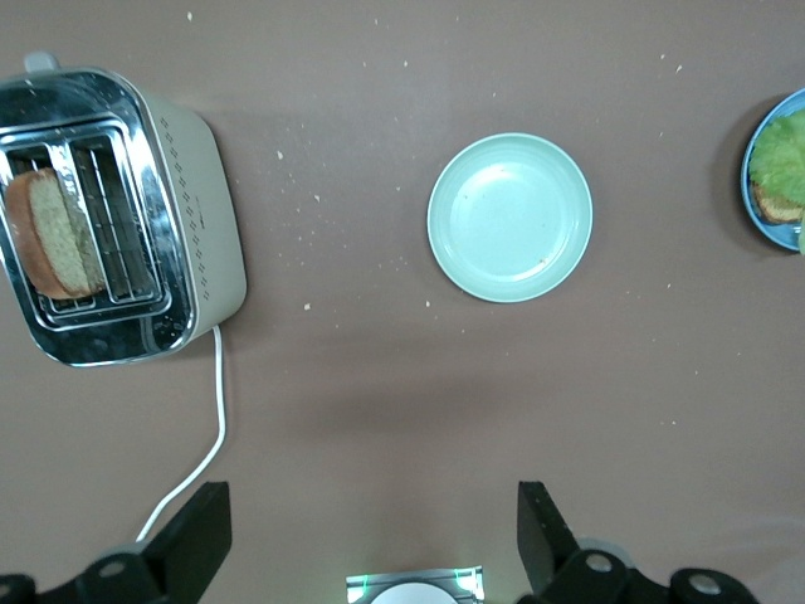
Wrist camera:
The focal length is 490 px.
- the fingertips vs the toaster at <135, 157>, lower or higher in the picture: Lower.
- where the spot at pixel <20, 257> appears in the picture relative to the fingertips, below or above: Above.
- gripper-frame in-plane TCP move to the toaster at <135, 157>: Left: 8.4 in; up: 6.5 in.
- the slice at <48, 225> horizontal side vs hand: Left.
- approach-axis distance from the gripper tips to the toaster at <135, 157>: 9.8 in.
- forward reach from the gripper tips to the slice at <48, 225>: 8.7 in.
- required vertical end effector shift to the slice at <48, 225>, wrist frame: Up: 4.2 in.
